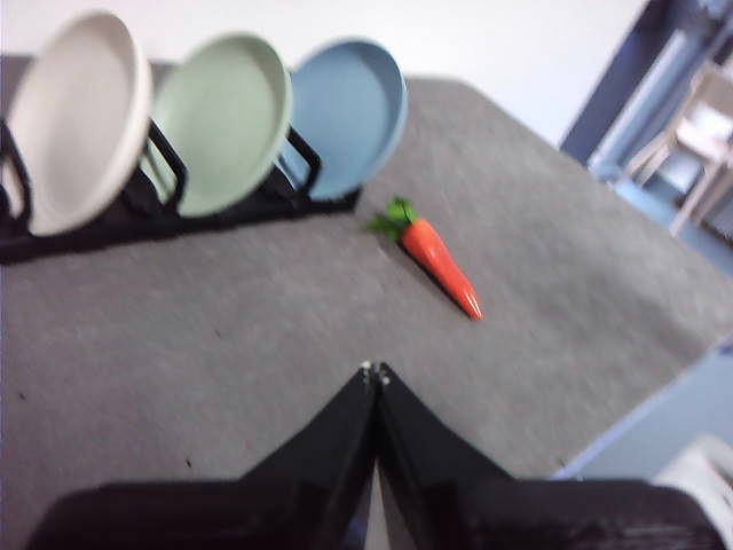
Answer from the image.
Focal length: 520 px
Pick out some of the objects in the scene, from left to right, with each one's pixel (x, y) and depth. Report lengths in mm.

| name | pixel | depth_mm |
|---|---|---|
| white plate | [78, 117] | 471 |
| black dish rack | [138, 213] | 519 |
| green plate | [226, 110] | 550 |
| blue plate | [349, 97] | 630 |
| orange toy carrot | [400, 221] | 634 |

